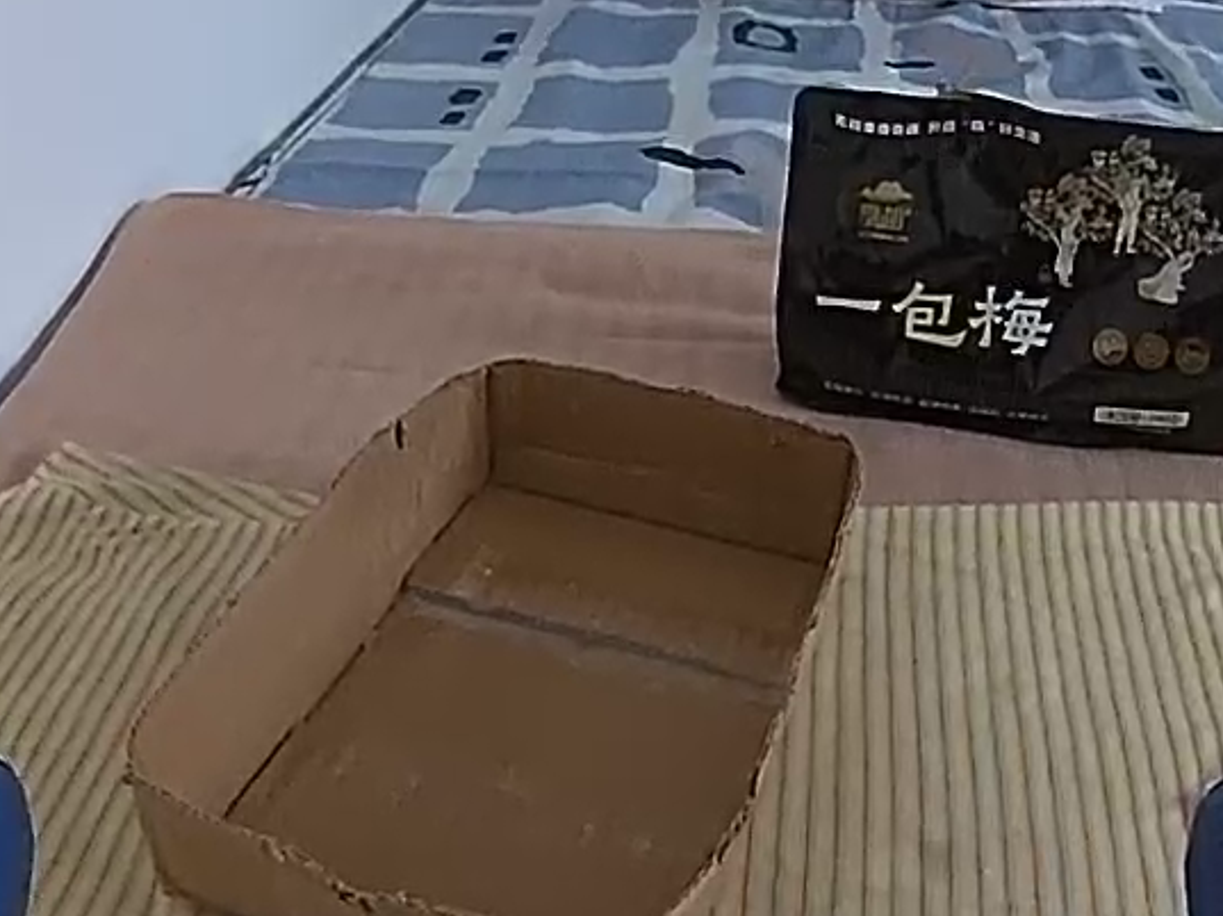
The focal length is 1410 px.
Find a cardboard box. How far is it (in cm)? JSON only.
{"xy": [470, 743], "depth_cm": 46.8}
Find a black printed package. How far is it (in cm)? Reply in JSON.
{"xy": [989, 260], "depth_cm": 62.8}
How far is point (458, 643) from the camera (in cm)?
51.0
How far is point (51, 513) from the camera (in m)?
0.57
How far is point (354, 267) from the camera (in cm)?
78.4
